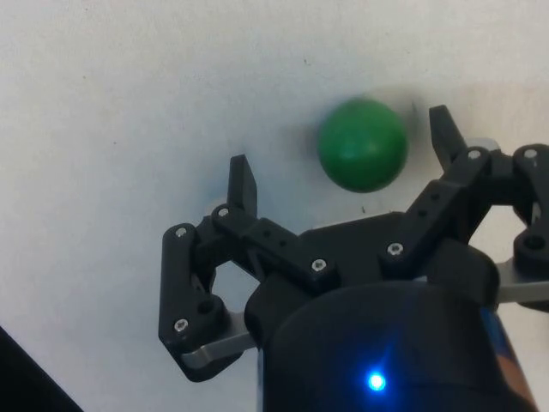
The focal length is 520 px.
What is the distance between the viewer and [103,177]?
30.2 cm

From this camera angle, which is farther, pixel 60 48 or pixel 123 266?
pixel 123 266

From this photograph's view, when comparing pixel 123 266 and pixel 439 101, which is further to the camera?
pixel 123 266

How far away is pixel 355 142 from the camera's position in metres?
0.230

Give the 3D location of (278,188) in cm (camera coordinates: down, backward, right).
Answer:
(-1.5, -29.7, 0.1)

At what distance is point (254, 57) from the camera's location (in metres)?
0.247

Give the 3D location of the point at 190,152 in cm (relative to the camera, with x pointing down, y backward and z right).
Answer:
(-3.4, -28.5, -4.7)

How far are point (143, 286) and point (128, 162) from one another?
10.5 cm

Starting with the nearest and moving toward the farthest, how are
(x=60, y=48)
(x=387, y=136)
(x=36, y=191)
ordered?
(x=387, y=136), (x=60, y=48), (x=36, y=191)

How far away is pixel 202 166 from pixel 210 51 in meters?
0.067

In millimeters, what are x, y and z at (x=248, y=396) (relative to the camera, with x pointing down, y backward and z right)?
(154, -446, -24)

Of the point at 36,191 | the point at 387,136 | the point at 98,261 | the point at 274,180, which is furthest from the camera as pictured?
the point at 98,261

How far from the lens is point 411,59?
24.2cm

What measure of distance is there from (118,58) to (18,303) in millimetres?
223

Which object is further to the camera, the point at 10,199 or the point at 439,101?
the point at 10,199

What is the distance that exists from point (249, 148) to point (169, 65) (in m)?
0.058

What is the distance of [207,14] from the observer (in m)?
0.236

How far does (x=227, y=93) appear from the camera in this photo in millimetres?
260

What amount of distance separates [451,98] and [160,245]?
0.636ft

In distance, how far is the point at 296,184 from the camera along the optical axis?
0.964 ft

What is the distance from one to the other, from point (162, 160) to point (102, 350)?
0.201 m

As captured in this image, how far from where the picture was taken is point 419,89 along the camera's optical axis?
0.825 ft

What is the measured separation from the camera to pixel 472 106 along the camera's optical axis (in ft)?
0.835
